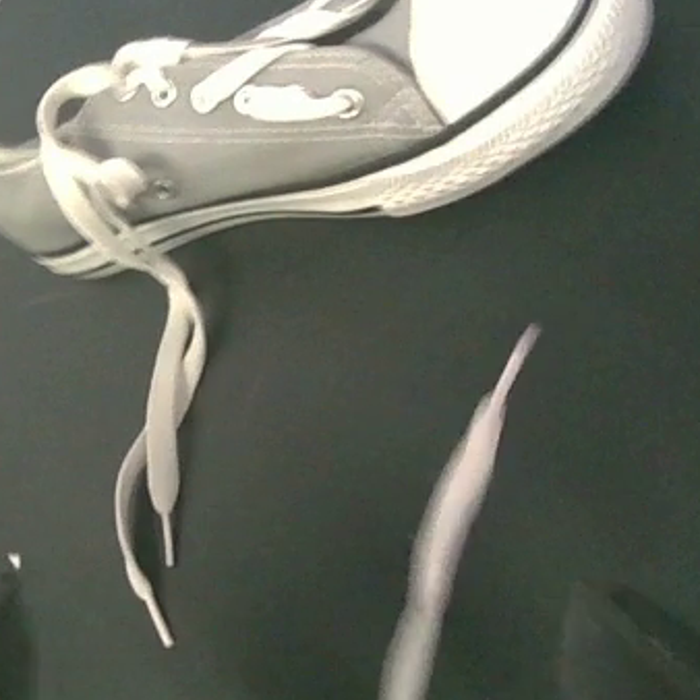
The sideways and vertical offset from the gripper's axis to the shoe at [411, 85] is 32 mm right and 37 mm up.
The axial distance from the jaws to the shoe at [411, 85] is 166 mm.
